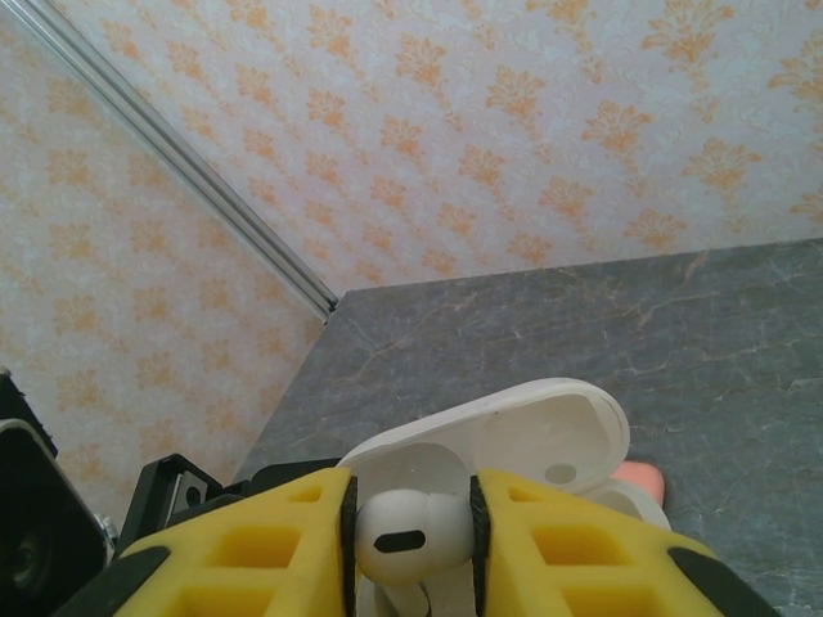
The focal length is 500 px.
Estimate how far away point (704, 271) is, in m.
0.486
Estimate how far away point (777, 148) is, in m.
0.400
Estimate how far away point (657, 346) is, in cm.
46.1
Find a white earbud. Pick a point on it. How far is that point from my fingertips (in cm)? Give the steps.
Where the fingertips would meet: at (418, 493), depth ≈ 9.3 cm
White earbud: at (413, 534), depth ≈ 8.2 cm
Forward = object depth − fingertip depth = 8.2 − 9.3 = -1.1 cm
Right of the fingertips ≈ -0.1 cm
Down from the fingertips ≈ 0.2 cm
Straight-line distance = √(forward² + right² + down²) = √((-1.1)² + (-0.1)² + 0.2²) = 1.1 cm
